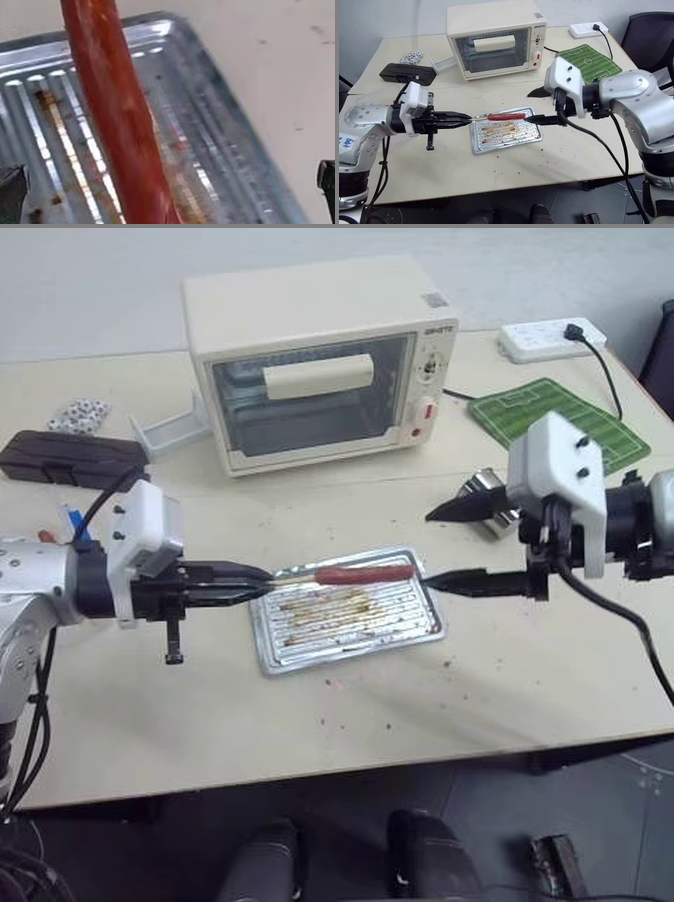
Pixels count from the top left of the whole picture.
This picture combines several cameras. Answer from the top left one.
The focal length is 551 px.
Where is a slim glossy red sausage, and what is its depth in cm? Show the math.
Location: (114, 116)
Opposite edges: (92, 114), (144, 98)
Apparent size = sqrt((144 - 92)**2 + (114 - 98)**2) = 54 px
Actual size ~ 1.8 cm
Distance = focal length * actual size / apparent size = 551 * 1.8 / 54 = 18.4 cm
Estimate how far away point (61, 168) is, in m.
0.275
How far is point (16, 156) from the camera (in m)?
0.273
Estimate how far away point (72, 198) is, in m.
0.269
